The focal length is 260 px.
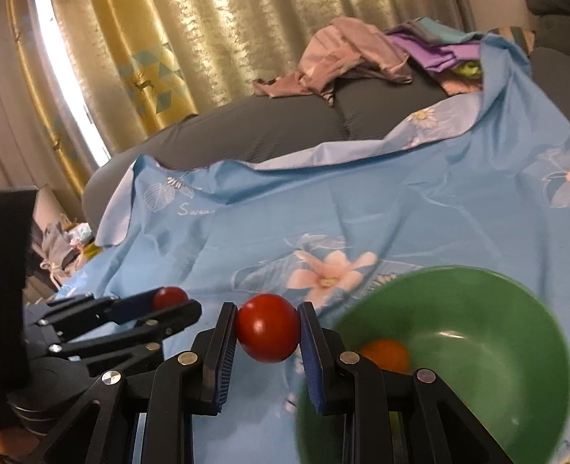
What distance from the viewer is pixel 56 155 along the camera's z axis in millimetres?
831

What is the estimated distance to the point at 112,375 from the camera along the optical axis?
0.059 meters

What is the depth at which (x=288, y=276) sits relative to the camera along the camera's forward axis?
11.73 inches

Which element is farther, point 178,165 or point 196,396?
point 178,165

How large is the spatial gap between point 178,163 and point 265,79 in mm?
560

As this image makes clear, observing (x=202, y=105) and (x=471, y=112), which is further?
(x=202, y=105)

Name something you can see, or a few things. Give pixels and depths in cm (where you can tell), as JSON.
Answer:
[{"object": "bowl", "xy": [499, 333]}, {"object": "orange fruit", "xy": [386, 354], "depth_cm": 17.8}]

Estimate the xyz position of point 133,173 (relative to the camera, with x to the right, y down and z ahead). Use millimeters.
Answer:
(-363, -145, 536)

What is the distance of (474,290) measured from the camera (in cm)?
17.1

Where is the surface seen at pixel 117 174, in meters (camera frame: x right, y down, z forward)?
(-0.444, -0.158, 0.574)

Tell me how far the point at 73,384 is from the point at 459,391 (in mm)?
263

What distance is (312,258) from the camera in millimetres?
317

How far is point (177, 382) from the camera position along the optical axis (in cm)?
6.1

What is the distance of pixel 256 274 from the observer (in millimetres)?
317

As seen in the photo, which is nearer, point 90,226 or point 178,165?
point 178,165

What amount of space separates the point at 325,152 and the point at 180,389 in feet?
1.693

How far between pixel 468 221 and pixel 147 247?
0.598 metres

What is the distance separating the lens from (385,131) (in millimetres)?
490
